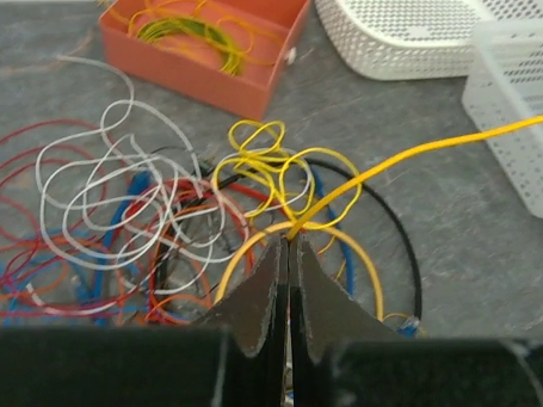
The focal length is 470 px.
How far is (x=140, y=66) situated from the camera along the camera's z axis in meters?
0.523

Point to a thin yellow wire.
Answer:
(468, 139)

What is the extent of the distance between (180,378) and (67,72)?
56.9cm

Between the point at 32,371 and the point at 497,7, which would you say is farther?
the point at 497,7

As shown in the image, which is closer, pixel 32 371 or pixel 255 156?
pixel 32 371

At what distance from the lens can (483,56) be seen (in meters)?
0.514

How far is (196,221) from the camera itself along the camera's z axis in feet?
1.488

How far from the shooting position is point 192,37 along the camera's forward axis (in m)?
0.587

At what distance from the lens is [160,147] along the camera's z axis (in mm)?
500

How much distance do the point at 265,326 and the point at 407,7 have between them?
29.49 inches

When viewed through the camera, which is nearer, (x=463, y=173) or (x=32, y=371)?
(x=32, y=371)

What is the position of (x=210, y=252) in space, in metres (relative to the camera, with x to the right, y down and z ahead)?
(-0.056, 0.045, 0.440)

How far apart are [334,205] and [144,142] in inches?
8.37

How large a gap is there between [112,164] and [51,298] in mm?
145

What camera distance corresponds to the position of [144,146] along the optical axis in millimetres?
497

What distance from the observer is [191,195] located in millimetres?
454

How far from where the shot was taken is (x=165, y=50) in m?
0.490

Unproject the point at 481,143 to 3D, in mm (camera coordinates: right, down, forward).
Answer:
(274, -78, 593)
